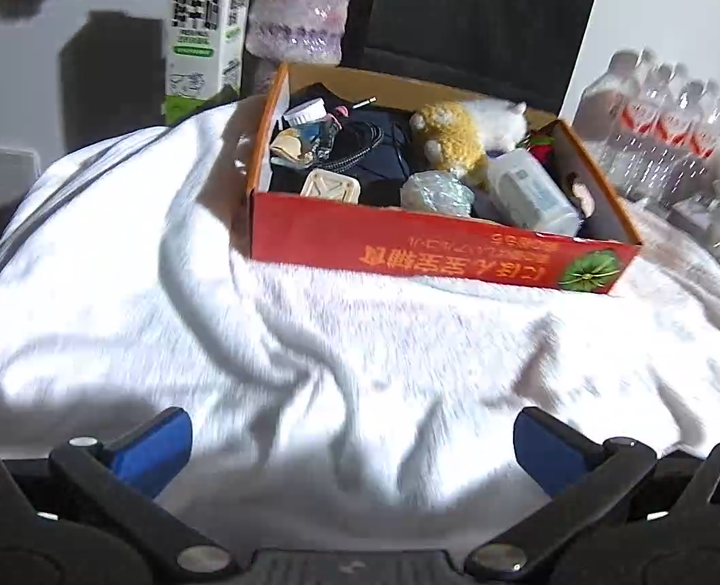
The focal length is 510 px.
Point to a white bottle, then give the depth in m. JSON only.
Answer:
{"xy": [536, 193], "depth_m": 0.386}

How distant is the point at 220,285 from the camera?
1.112ft

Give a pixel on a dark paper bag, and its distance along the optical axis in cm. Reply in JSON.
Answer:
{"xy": [485, 9], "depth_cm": 50.7}

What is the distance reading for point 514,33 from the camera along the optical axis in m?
0.52

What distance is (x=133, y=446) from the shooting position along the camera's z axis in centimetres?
10.7

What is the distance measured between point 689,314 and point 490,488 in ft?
1.00

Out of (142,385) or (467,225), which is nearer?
(142,385)

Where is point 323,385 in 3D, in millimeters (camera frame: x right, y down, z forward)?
(-20, 50, 272)

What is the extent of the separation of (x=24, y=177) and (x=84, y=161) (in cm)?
57.5

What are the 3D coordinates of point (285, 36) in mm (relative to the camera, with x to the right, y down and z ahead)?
(-85, -294, 528)

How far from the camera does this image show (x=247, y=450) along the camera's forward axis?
0.786 ft

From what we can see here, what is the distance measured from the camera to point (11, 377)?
0.25 metres

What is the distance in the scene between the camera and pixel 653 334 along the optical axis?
15.65 inches

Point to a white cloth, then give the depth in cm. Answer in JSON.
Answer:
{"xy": [237, 349], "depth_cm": 30.3}

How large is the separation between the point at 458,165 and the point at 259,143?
6.68 inches

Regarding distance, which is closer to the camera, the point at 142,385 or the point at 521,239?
the point at 142,385

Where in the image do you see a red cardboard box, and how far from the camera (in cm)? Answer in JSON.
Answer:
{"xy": [427, 243], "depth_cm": 37.5}

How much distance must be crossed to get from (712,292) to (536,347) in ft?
0.77

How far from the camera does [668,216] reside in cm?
55.9

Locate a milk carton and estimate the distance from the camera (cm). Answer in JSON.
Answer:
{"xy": [207, 30], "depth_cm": 48.4}

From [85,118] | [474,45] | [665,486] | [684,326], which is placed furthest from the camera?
[85,118]

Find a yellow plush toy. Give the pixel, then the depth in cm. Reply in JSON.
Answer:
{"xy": [451, 138], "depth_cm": 42.4}

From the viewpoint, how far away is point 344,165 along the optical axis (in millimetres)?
419
